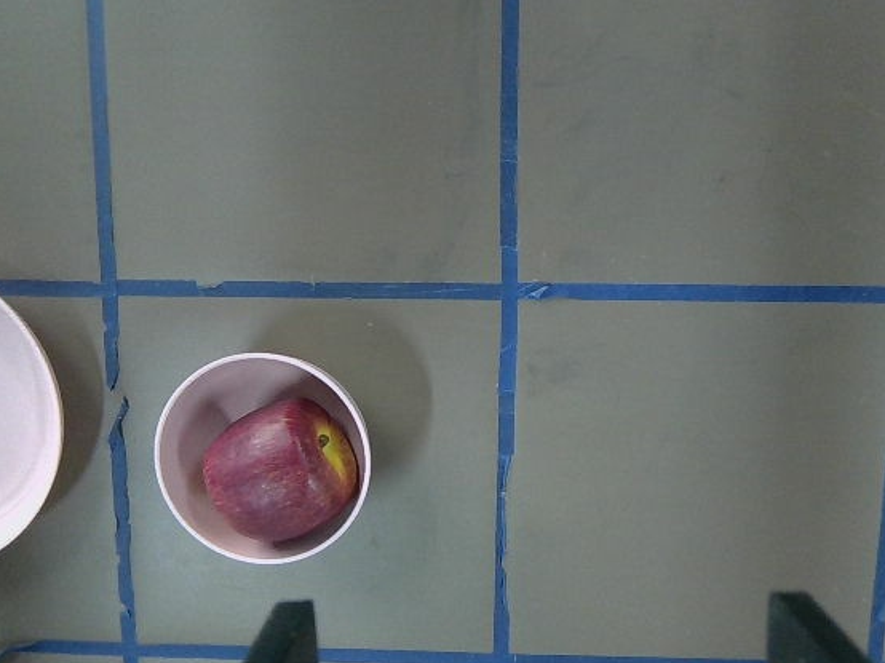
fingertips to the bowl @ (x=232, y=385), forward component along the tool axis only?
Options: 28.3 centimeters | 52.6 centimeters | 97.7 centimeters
28.3 centimeters

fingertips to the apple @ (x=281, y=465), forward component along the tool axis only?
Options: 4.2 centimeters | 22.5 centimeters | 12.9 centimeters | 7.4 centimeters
22.5 centimeters

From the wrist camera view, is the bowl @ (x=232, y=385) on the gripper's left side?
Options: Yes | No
Yes

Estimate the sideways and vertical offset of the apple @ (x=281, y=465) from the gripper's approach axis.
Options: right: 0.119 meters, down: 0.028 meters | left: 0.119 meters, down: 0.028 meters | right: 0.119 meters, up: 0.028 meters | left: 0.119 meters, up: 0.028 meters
left: 0.119 meters, down: 0.028 meters

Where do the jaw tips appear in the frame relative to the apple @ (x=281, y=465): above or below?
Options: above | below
below

